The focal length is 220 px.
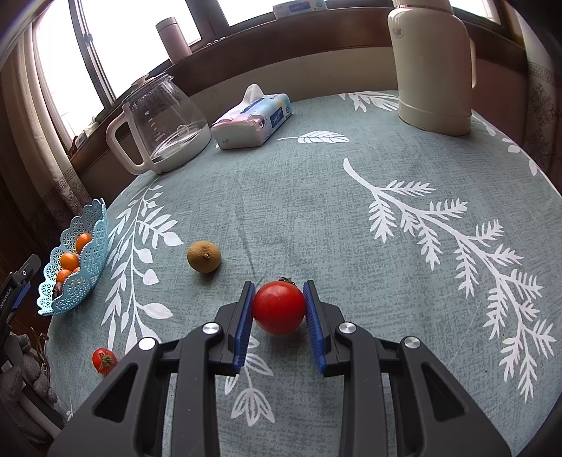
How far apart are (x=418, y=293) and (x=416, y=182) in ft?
0.35

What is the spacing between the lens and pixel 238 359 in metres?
0.07

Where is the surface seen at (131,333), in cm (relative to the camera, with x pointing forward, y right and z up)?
(15.1, -13.9, -9.5)

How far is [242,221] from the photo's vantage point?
201mm

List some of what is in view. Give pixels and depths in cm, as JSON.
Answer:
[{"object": "brown kiwi-like fruit", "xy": [204, 257], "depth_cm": 16.2}, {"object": "round red tomato", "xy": [278, 307], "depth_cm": 10.4}, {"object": "table", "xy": [351, 211], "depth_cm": 16.9}]

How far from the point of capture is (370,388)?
0.156ft

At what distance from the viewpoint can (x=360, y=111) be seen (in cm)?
30.6

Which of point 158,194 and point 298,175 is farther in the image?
point 158,194

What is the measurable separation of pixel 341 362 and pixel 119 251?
306 millimetres

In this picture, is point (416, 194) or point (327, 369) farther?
point (416, 194)

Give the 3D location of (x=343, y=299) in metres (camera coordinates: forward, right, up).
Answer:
(0.125, 0.039, -0.041)

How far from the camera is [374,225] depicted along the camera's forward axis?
152mm

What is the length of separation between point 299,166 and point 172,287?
178 mm

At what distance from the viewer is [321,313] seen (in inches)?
3.54

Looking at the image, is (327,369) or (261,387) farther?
(261,387)

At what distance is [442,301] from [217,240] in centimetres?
19.0

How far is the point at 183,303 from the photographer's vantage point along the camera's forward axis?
0.528 feet

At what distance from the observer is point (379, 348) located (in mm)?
69
